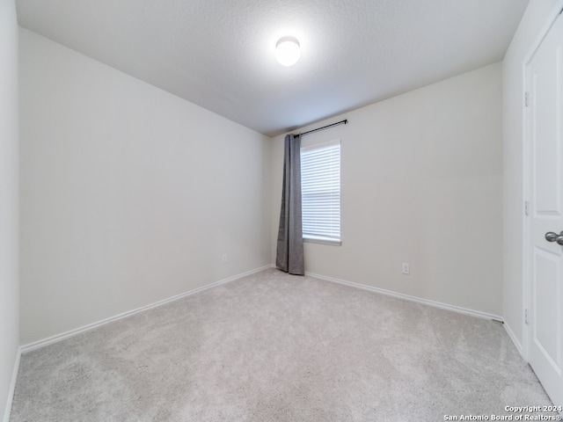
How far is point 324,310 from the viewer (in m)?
2.11

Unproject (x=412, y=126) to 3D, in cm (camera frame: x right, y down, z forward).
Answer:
(148, -96, 233)

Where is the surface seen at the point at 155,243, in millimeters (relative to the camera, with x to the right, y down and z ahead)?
(-1373, 349, 2234)

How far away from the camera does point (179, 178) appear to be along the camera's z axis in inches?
95.8

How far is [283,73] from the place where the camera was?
6.60 feet

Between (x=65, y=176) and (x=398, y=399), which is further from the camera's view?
(x=65, y=176)

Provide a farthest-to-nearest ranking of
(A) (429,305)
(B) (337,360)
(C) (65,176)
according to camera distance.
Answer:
(A) (429,305), (C) (65,176), (B) (337,360)

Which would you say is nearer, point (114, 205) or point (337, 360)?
point (337, 360)

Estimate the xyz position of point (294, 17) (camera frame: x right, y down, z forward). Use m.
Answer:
(0.09, -1.36, 1.44)

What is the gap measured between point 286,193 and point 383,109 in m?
1.75

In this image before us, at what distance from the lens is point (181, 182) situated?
8.07 feet

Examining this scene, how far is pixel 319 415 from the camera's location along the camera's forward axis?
103 centimetres

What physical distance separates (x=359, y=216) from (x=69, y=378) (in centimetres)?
291

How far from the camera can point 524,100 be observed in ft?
4.63

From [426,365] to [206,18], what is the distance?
9.25 feet

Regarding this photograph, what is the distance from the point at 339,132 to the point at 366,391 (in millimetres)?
2786

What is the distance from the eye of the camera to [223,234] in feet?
9.65

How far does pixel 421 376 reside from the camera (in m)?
1.27

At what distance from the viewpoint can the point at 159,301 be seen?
2.24 metres

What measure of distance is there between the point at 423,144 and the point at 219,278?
3.01 metres

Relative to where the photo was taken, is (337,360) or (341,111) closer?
(337,360)

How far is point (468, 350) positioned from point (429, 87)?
2468mm

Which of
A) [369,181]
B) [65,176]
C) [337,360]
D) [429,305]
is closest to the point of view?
[337,360]
